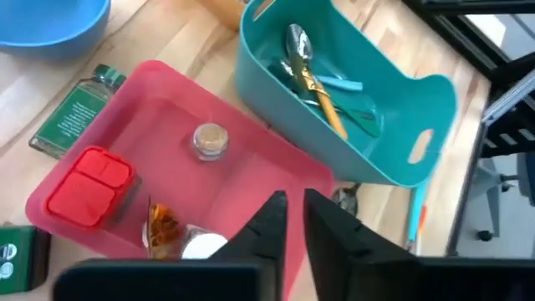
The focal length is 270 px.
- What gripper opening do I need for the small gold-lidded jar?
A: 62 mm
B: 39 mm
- B: 39 mm
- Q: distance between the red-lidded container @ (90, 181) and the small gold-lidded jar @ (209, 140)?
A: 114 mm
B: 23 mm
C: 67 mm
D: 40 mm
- A: 114 mm
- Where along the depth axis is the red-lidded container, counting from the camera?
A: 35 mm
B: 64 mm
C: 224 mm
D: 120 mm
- C: 224 mm
